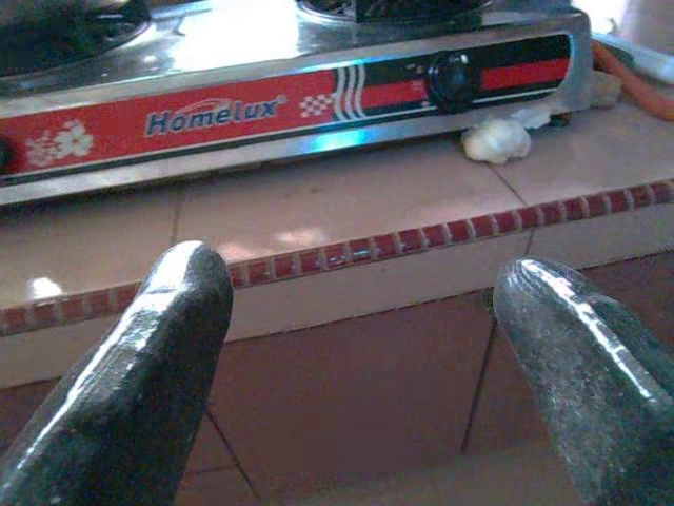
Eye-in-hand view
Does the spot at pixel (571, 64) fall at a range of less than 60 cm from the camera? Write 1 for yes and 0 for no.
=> 1
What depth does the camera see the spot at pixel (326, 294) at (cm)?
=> The spot at pixel (326, 294) sits about 34.0 cm away.
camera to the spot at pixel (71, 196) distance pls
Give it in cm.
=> Estimated at 34.7 cm.
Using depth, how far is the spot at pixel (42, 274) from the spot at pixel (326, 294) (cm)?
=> They're about 21.4 cm apart.
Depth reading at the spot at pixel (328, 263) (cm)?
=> Somewhere near 31.8 cm.
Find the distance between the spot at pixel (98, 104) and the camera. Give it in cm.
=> About 33.2 cm from the camera.
